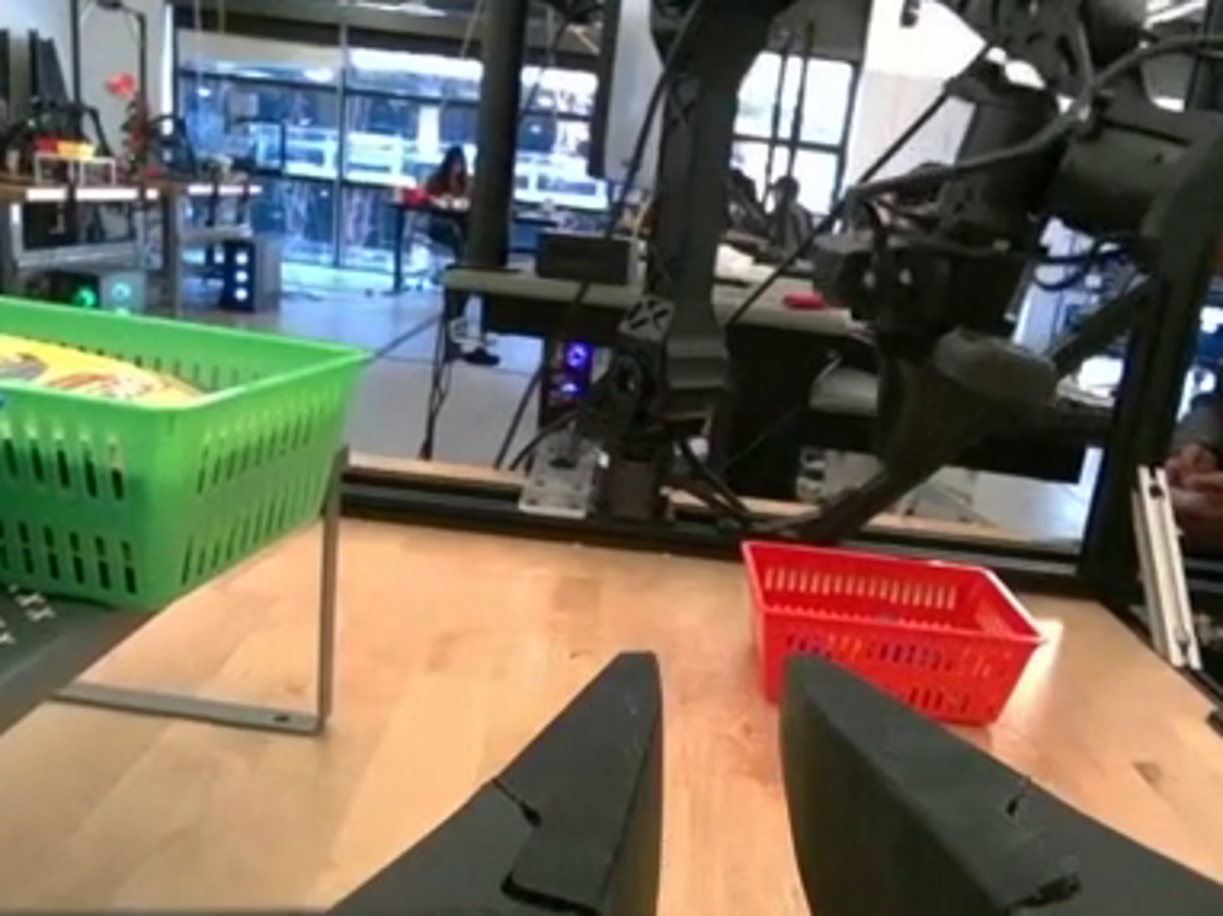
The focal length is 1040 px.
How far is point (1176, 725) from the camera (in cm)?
58.1
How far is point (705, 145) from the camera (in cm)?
70.0
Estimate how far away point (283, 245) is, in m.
4.453
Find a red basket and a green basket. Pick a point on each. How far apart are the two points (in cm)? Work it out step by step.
Red basket: pixel (952, 635), depth: about 52.3 cm
Green basket: pixel (126, 498), depth: about 25.0 cm
Offset across the image: about 29.2 cm
Depth offset = 52.3 - 25.0 = 27.3 cm
Total distance = sqrt(offset across the image^2 + depth offset^2) = sqrt(29.2^2 + 27.3^2) = 40.0 cm
